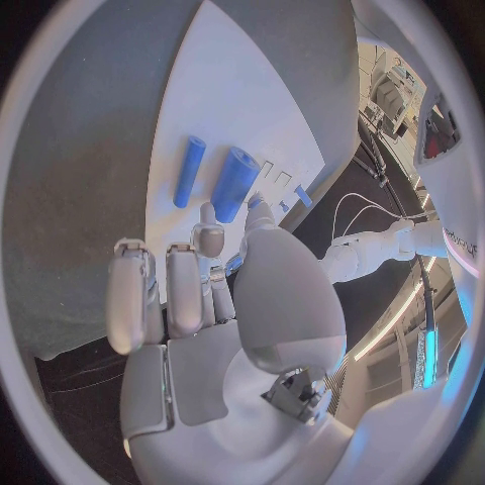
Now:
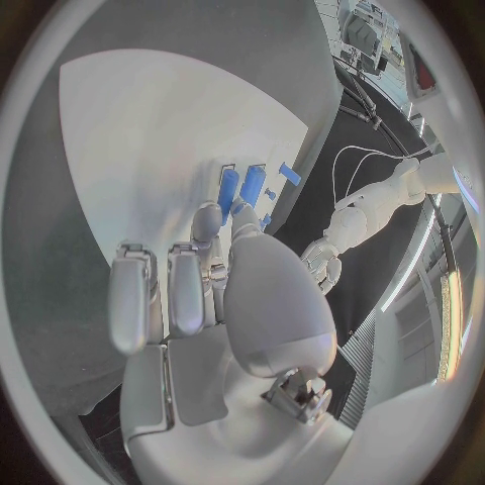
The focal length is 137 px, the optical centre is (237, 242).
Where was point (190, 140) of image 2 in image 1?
[252, 127]
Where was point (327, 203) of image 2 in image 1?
[324, 239]
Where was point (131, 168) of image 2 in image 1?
[210, 118]
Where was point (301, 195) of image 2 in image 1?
[302, 224]
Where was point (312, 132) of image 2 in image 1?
[327, 169]
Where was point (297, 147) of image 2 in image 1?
[313, 176]
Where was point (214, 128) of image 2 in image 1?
[268, 129]
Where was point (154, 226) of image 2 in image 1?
[199, 180]
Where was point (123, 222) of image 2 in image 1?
[181, 159]
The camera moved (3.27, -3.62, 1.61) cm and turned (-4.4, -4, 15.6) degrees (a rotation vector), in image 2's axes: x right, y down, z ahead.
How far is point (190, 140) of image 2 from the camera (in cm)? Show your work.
Same point in image 1: (252, 127)
Lens distortion: too large to triangulate
Depth ≈ 9.1 cm
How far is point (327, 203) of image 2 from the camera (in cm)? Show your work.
Same point in image 1: (324, 239)
Lens distortion: too large to triangulate
Depth ≈ 62.3 cm
